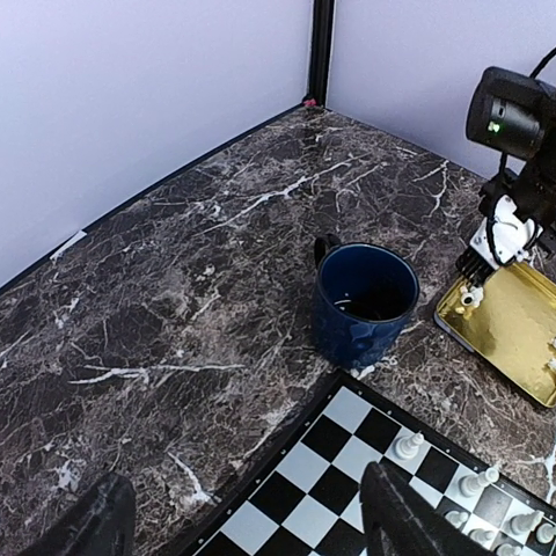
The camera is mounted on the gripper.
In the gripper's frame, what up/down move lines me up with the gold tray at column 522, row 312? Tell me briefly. Move the gripper 10.5 cm down.
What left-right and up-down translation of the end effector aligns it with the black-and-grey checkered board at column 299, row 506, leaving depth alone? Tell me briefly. Approximately 4.3 cm to the right and 17.9 cm down.
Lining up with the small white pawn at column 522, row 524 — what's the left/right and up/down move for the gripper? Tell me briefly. Adjust 22.6 cm to the right and 18.3 cm down.
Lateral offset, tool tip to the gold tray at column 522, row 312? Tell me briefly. 33.2 cm to the right.
